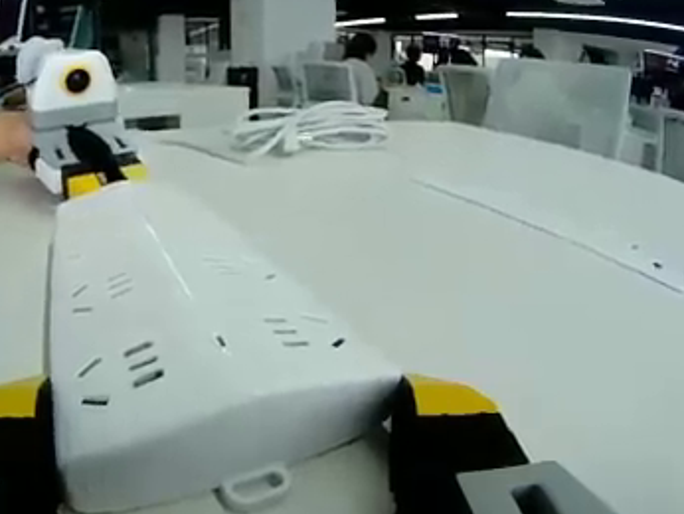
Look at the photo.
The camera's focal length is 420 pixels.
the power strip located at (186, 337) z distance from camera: 111 millimetres
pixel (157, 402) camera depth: 89 millimetres
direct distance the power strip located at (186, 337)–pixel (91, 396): 32 millimetres
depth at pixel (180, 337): 111 millimetres
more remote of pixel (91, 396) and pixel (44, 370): pixel (44, 370)
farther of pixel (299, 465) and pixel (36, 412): pixel (299, 465)
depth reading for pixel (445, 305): 202 millimetres
